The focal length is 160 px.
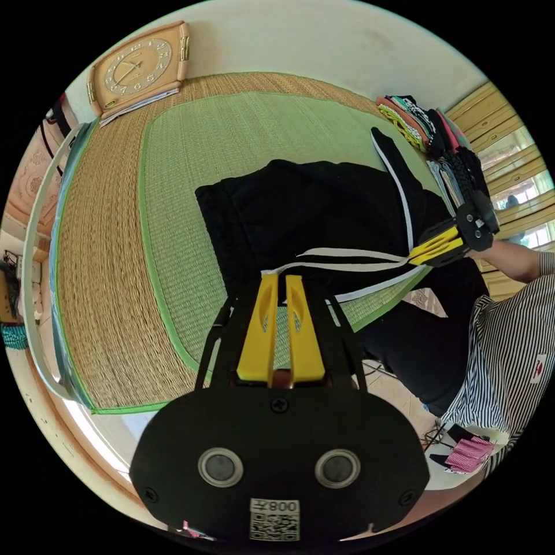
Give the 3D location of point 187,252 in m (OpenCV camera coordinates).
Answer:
(-0.153, -0.048, 0.237)

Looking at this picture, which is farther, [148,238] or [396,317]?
[396,317]

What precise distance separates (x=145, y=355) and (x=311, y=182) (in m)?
0.44

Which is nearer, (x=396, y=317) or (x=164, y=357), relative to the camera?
(x=164, y=357)

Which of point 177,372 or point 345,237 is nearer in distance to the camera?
point 177,372

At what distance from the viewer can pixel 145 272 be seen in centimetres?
21.5

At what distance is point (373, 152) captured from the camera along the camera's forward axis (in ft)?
1.33

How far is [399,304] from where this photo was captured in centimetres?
34.9

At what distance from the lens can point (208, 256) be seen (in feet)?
0.80

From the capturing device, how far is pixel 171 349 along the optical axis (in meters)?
0.21

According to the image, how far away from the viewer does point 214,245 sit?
22.3 centimetres

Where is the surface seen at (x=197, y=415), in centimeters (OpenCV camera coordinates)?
(-3.0, 4.7, 4.1)

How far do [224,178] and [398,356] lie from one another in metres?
0.50

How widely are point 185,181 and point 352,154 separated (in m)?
0.46

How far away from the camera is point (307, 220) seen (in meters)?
0.27

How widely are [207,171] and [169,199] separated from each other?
0.09 metres

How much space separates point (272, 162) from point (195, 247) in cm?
21.7

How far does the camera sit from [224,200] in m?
0.23

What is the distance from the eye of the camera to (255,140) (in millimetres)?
297

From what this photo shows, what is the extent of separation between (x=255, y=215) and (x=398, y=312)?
0.39 m

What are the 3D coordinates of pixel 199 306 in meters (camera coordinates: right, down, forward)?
(-0.127, 0.037, 0.231)
